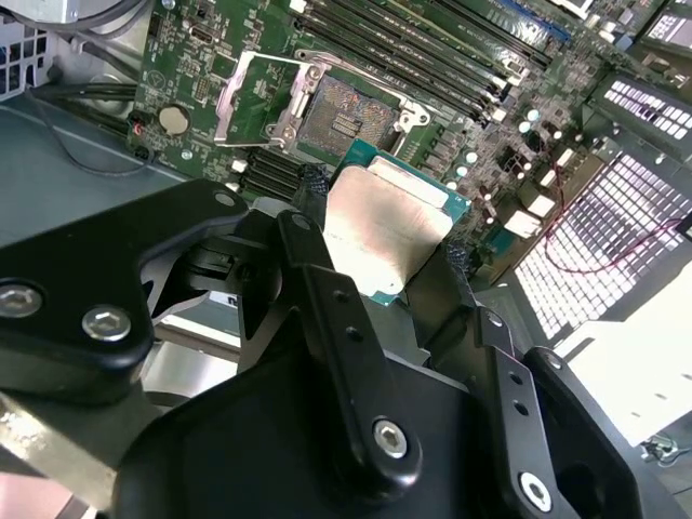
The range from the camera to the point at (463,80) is 28.6 centimeters.
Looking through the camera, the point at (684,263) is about 20.6 centimeters away.
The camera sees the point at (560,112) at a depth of 30.0 centimeters.
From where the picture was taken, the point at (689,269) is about 20.4 centimeters away.
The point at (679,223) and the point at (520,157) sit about 12.2 centimeters from each other.
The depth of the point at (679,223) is 21.6 centimeters.
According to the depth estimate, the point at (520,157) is 31.7 centimeters from the camera.
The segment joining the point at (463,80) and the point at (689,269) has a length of 17.2 centimeters.
